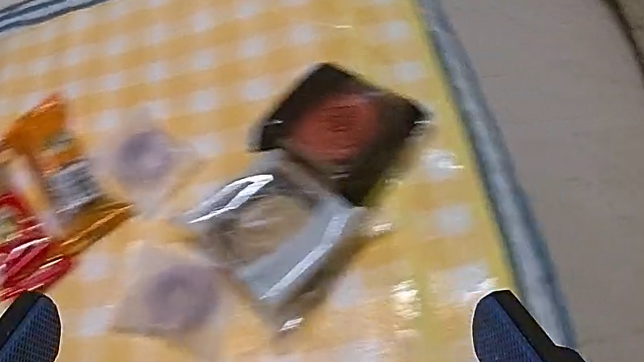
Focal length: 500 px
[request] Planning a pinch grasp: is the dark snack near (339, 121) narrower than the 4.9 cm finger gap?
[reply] No.
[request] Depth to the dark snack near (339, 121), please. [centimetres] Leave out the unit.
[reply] 27.6
